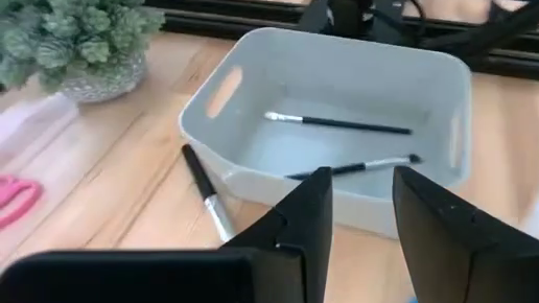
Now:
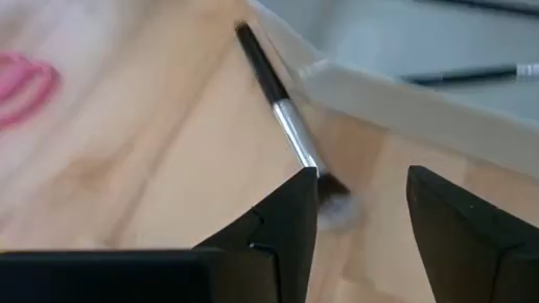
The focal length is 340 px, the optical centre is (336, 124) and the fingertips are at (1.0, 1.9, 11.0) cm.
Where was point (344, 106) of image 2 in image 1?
[253, 196]
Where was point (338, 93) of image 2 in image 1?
[246, 187]
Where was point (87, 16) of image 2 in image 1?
[69, 145]
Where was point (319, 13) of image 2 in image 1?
[238, 136]
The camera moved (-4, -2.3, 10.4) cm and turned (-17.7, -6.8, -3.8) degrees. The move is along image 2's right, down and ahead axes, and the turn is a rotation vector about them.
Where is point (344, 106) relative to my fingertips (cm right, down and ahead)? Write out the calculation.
In image 1: (253, 196)
Lens distortion: small
Without the rotation = (253, 196) rotated by (17.7, 6.8, 3.8) degrees = (295, 85)
Disparity in x = 295 - 344 = -49 px
Pixels from centre = 295 - 336 = -41 px
Depth = (focal length · move right - pixels from centre · move ahead) / disparity = (340 · (-4) - (-41) · 10.4) / (-49) = (-1360 - (-426.4)) / (-49) = -933.6 / (-49) = 19.1 cm
Right of the camera = (x - centre x) · depth / focal length = (344 - 336) · 19.1 / 340 = 0.4 cm
Down from the camera = (y - centre y) · depth / focal length = (106 - 124) · 19.1 / 340 = -1.0 cm
Offset = (right, down, depth) - fingertips = (0.4, -1.0, 19.1) - (1.0, 1.9, 11.0) = (-0.6, -2.9, 8.1) cm
Between the fingers? no
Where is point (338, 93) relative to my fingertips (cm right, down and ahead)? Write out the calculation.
In image 1: (246, 187)
Lens distortion: small
Without the rotation = (246, 187) rotated by (17.7, 6.8, 3.8) degrees = (288, 76)
Disparity in x = 288 - 338 = -50 px
Pixels from centre = 288 - 336 = -48 px
Depth = (focal length · move right - pixels from centre · move ahead) / disparity = (340 · (-4) - (-48) · 10.4) / (-50) = (-1360 - (-499.2)) / (-50) = -860.8 / (-50) = 17.2 cm
Right of the camera = (x - centre x) · depth / focal length = (338 - 336) · 17.2 / 340 = 0.1 cm
Down from the camera = (y - centre y) · depth / focal length = (93 - 124) · 17.2 / 340 = -1.6 cm
Offset = (right, down, depth) - fingertips = (0.1, -1.6, 17.2) - (1.0, 1.9, 11.0) = (-0.9, -3.5, 6.2) cm
Between the fingers? no
